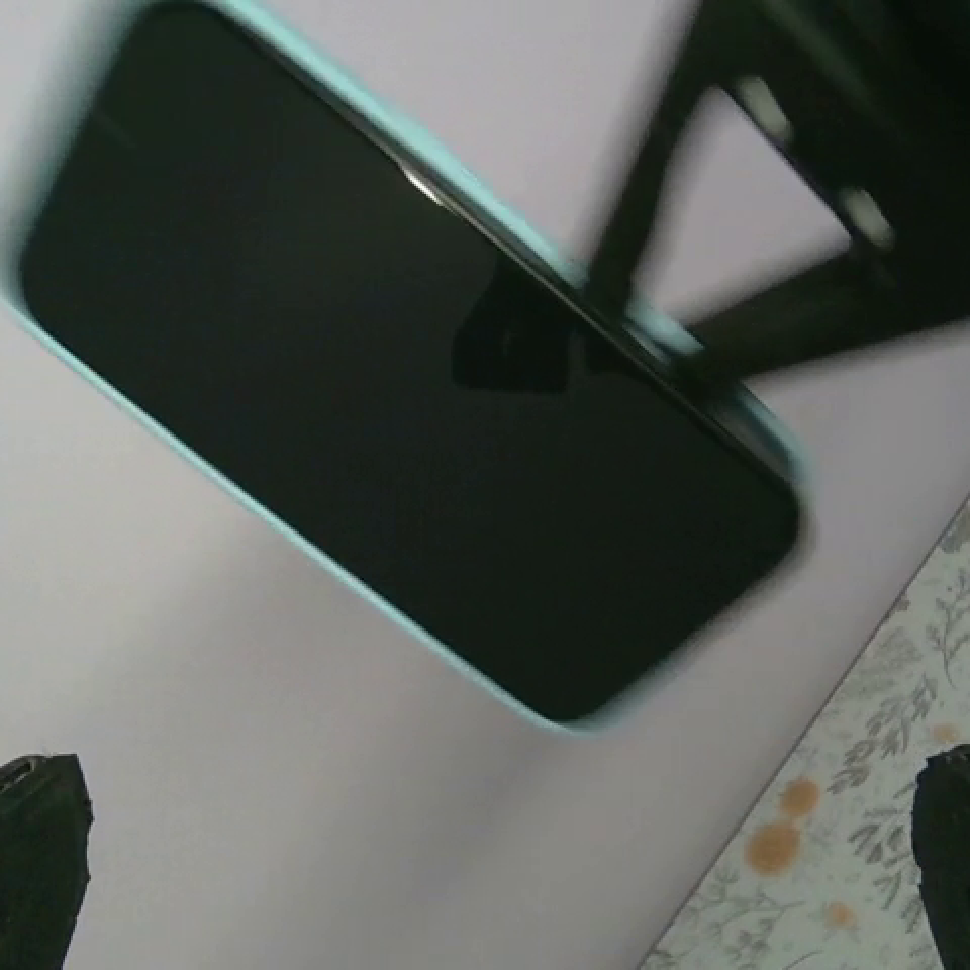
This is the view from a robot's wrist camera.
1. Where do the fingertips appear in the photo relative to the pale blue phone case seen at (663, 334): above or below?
below
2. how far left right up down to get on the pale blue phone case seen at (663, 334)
right 29mm; up 30mm
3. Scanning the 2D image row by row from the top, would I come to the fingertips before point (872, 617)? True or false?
false
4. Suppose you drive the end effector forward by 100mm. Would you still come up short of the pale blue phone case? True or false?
false
